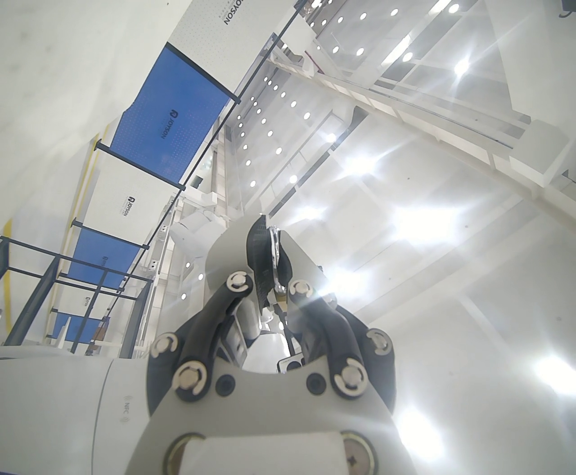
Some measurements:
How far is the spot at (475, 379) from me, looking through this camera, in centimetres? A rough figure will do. It's 305 centimetres away.
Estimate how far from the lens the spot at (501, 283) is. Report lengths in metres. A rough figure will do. Maybe 3.22 metres.
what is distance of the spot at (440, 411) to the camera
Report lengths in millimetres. Approximately 3221 millimetres.
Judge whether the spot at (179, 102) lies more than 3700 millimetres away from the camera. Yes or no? No
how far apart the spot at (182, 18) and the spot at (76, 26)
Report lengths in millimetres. approx 2833 millimetres
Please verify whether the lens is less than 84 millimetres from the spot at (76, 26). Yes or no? No
